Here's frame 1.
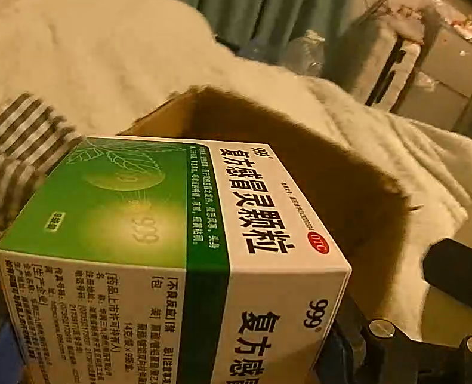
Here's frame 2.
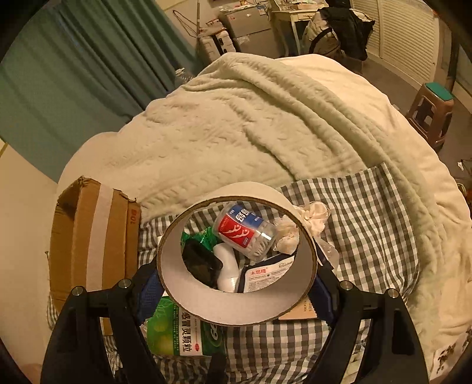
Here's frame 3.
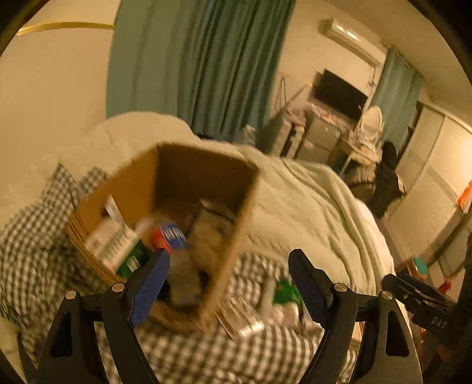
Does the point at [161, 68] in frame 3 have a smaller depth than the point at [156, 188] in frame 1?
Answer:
no
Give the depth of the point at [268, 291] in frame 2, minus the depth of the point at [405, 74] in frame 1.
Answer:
-1.640 m
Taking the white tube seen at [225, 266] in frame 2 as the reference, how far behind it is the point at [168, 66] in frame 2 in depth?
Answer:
around 1.317 m
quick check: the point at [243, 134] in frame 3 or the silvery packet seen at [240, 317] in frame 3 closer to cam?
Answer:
the silvery packet seen at [240, 317] in frame 3
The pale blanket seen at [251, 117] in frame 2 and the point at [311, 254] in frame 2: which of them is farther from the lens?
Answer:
the pale blanket seen at [251, 117] in frame 2
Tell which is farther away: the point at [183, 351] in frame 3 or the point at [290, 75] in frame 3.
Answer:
the point at [290, 75] in frame 3
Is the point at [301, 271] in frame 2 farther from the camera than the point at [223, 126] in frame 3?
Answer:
no
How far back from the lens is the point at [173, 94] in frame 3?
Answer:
around 1.350 m
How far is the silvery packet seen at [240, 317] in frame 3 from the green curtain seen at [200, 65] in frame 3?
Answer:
around 2.308 m
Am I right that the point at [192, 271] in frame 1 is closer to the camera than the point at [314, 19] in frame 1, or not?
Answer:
yes
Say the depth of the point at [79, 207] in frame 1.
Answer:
around 0.092 m
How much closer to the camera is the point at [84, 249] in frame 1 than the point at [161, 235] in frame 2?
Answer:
0.253 m
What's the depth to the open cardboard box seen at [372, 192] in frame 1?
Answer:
around 0.303 m
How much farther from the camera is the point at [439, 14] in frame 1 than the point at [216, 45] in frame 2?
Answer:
0.463 m
